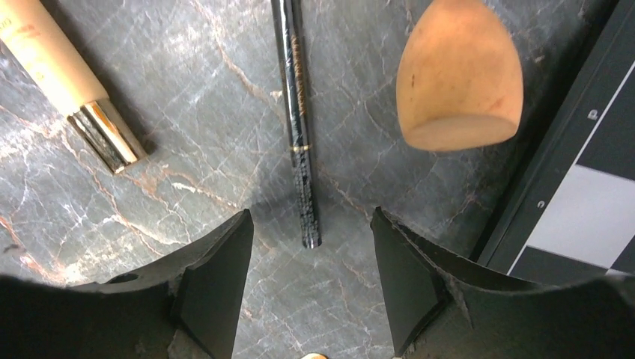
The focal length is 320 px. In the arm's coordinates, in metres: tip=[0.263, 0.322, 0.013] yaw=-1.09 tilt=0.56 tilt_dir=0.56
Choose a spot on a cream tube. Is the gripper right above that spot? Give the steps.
Cream tube: pixel (36, 41)
Spot straight below the gripper: (312, 216)
Error right in the image ~ -0.102 m
Error up in the image ~ 0.075 m
Image right, in the arm's axes = (cos(yaw), sin(yaw)) = (cos(-1.09), sin(-1.09)) = (0.462, -0.887)
Image up, in the arm's axes = (-sin(yaw), cos(yaw)) = (0.887, 0.462)
Move = error right * image right + error up * image up = -0.102 * (0.462, -0.887) + 0.075 * (0.887, 0.462) = (0.019, 0.125) m
Target = tip + move = (0.263, 0.322) + (0.019, 0.125) = (0.282, 0.447) m
Distance to move = sqrt(0.019**2 + 0.125**2) = 0.126 m
Lined up (within 0.02 m)? 0.126 >= 0.02, so no
